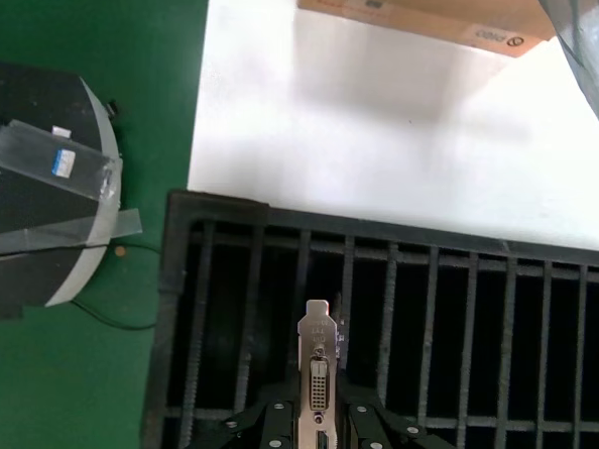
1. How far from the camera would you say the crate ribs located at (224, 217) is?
11.5 inches
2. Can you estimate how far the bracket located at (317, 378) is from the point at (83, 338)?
42.4 inches
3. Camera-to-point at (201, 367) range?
11.8 inches
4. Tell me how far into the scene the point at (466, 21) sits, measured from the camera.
18.5 inches
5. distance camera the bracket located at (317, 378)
5.2 inches
